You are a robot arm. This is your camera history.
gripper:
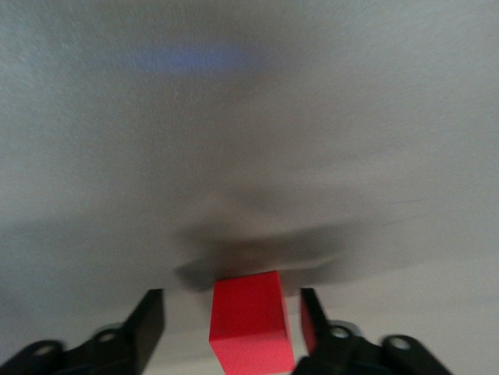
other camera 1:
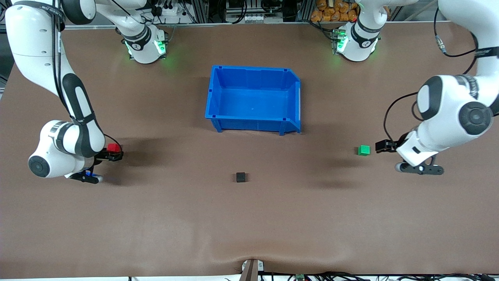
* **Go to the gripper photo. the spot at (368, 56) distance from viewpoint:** 0.10 m
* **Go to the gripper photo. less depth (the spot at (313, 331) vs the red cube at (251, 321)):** The spot at (313, 331)
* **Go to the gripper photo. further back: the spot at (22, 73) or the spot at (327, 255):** The spot at (327, 255)
